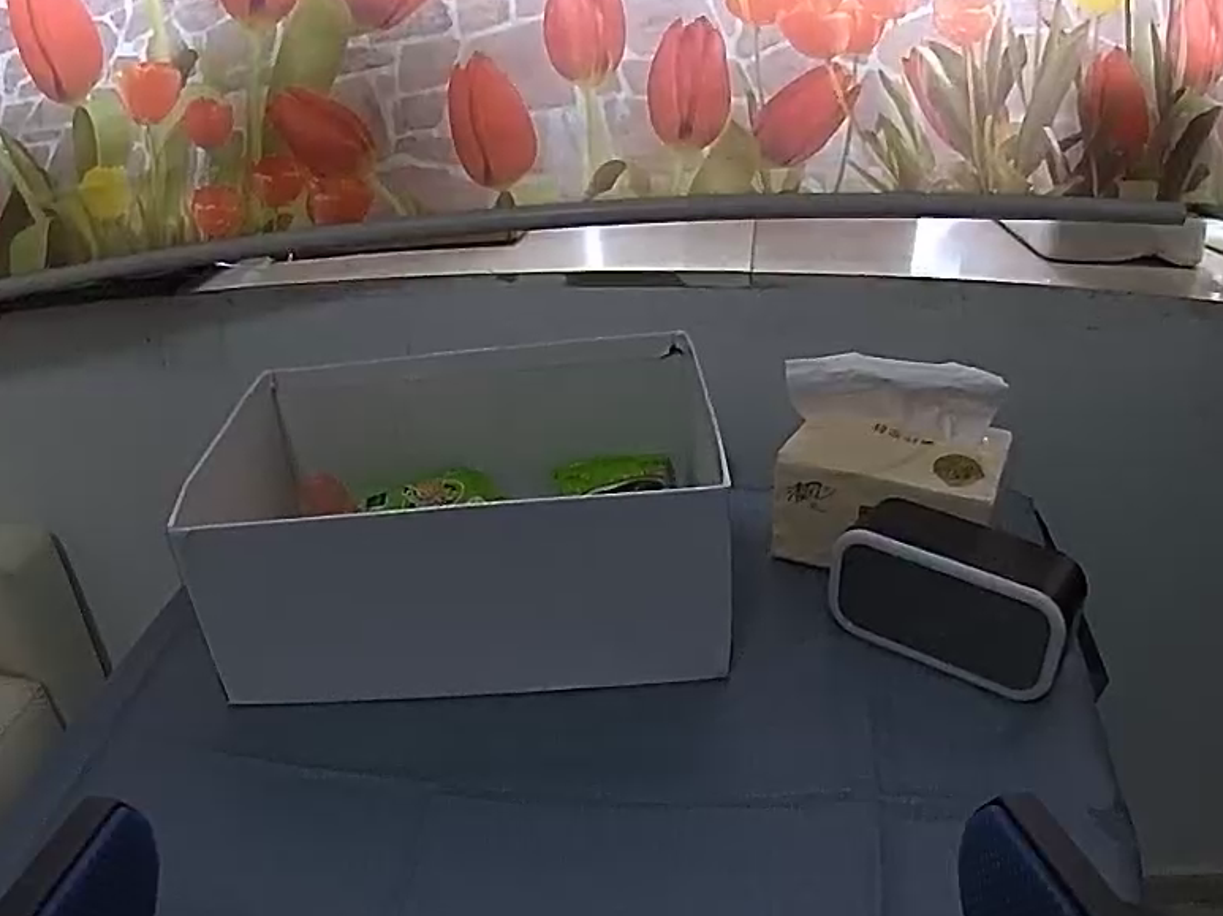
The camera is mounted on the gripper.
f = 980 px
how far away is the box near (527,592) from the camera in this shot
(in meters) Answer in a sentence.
The camera is 0.490 meters from the box near (527,592).
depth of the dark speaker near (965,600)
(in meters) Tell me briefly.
0.469 meters.
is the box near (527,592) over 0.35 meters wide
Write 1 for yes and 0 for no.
0
